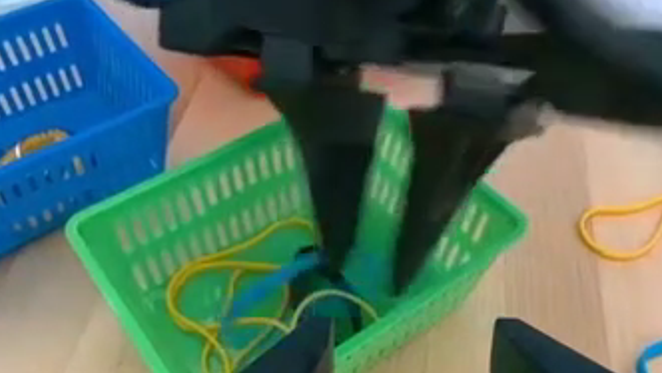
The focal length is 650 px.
Ignoring sideways offset, the basket at pixel (138, 250) is ahead of the fingertips along the gripper's axis by 160 mm.
In the left-right direction, the basket at pixel (138, 250) is displaced from the claw by 101 mm left.
